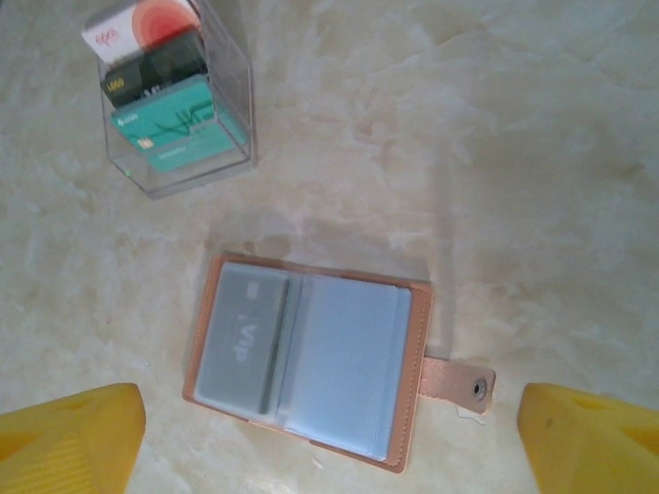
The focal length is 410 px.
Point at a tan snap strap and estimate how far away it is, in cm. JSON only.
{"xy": [457, 381], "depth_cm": 21.2}
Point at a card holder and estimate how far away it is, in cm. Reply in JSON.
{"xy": [308, 360], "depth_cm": 24.7}
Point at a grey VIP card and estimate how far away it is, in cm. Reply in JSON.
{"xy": [242, 334], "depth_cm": 26.9}
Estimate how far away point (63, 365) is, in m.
0.341
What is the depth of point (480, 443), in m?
0.210
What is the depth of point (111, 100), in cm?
31.2
